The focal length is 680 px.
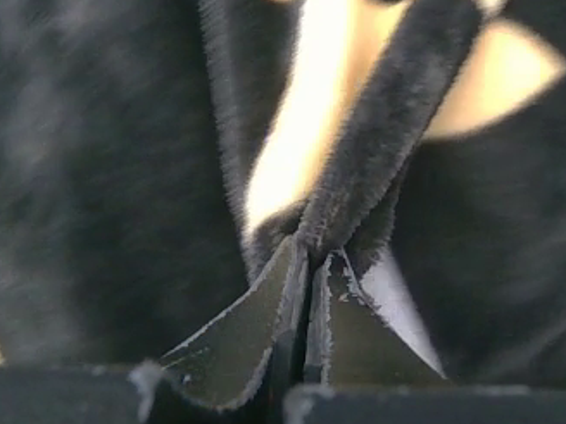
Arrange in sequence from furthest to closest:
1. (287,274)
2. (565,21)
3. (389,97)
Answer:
(565,21), (389,97), (287,274)

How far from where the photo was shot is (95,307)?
18.0 centimetres

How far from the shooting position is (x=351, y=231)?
14.8 centimetres

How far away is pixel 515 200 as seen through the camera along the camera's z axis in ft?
0.658

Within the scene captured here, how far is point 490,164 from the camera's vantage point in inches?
7.92

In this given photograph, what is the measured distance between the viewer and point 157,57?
19.6 cm

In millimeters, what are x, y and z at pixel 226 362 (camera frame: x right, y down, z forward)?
(-7, 18, 83)

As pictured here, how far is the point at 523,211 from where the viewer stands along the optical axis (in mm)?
200

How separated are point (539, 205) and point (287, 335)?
13.4cm

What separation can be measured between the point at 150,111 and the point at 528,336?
0.128 m

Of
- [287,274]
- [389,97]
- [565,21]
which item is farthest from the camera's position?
[565,21]

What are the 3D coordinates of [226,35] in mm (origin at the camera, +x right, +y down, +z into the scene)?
(-16, -51, 193)

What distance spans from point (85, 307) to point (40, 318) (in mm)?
12

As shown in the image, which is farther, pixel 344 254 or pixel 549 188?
pixel 549 188

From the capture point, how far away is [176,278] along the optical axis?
0.184m

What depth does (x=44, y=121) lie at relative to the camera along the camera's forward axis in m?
0.192

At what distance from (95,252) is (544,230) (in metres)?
0.129

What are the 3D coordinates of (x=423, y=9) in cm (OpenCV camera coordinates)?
(3.6, -5.2, 16.8)

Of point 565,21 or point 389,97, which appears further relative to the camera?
point 565,21

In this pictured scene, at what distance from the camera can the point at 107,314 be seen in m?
0.180

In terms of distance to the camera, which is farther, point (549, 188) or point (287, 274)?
point (549, 188)

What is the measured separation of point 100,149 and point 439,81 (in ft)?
0.306

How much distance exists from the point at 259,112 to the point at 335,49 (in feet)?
0.091
